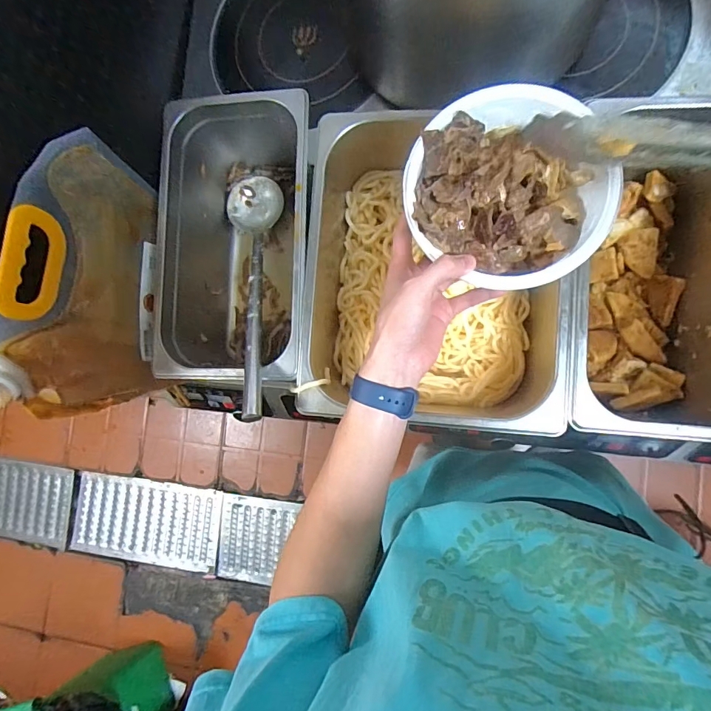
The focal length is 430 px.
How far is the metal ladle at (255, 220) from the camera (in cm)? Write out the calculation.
Endpoints: (254, 174), (254, 421)
Real size: about 30.0 cm
Apparent size = 421 - 174 = 247 px
Distance = focal length * real size / apparent size = 430 * 30.0 / 247 = 52.2 cm
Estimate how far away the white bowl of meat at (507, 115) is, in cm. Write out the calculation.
Endpoints: (402, 186), (623, 186)
Real size: about 18.9 cm
Apparent size = 623 - 402 = 221 px
Distance = focal length * real size / apparent size = 430 * 18.9 / 221 = 36.8 cm
